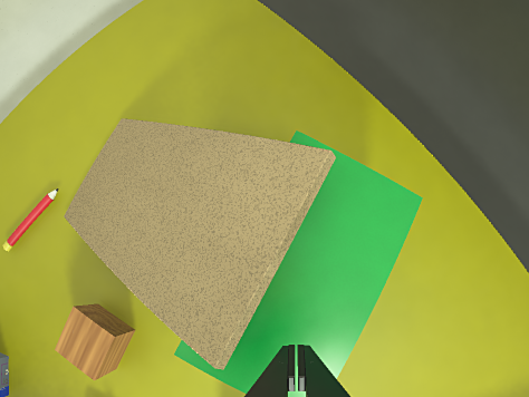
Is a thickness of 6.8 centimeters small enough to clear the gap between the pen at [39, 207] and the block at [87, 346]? Yes.
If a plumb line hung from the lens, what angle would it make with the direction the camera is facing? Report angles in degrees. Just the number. 14
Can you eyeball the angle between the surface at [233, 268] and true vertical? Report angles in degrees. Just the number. 55
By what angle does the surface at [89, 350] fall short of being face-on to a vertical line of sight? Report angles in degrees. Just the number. 0
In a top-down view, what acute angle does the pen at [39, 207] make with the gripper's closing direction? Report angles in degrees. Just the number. 42
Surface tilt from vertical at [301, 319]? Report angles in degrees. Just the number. 90
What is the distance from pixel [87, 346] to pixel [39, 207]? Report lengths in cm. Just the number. 15.0
